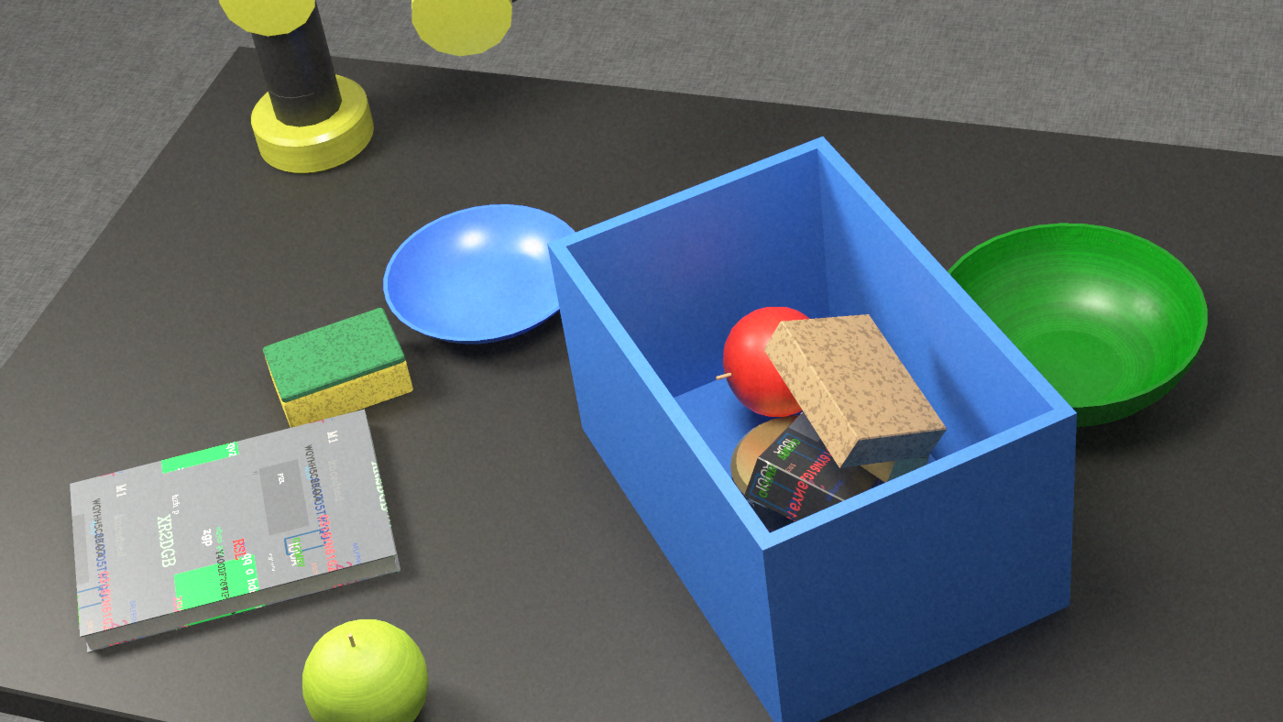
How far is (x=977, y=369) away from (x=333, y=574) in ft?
1.438

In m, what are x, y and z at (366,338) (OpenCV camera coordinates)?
(-0.196, -0.016, 1.529)

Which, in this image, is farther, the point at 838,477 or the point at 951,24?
the point at 951,24

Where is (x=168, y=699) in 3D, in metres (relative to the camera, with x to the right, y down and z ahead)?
(-0.299, 0.214, 1.360)

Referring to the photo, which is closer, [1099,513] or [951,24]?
[1099,513]

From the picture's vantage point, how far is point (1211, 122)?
9.982ft

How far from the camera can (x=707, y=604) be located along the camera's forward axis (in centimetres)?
133.8

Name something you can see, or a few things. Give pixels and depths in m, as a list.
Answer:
- sponge (338, 368): 1.510 m
- bowl (477, 274): 1.615 m

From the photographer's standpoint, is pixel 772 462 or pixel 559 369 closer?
pixel 772 462

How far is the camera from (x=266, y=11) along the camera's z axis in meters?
1.631

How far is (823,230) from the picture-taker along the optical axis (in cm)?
146.1

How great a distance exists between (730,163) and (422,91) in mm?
288

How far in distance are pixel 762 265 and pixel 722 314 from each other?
44 millimetres

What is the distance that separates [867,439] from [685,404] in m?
0.250

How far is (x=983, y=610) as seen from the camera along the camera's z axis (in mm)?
1295

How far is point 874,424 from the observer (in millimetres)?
1275

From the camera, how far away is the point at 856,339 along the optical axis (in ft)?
4.353

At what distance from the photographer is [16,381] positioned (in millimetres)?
1594
